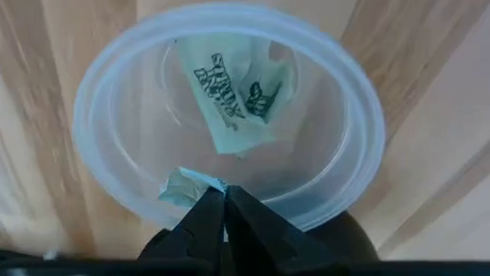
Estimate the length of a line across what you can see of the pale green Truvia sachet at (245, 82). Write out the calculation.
True span ≈ 4.5 cm
Edges: (197, 101), (291, 65)
Span in the image = √((291 - 197)² + (101 - 65)²) = 101 px
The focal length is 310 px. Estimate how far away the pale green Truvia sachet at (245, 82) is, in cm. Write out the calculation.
Depth = focal length · true span / span in the image = 310 · 4.5 / 101 = 13.8 cm
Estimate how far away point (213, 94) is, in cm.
14.1
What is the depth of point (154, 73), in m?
0.156
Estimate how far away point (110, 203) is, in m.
0.238
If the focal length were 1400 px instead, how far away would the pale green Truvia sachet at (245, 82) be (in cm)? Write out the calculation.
Depth = focal length · true span / span in the image = 1400 · 4.5 / 101 = 62.4 cm
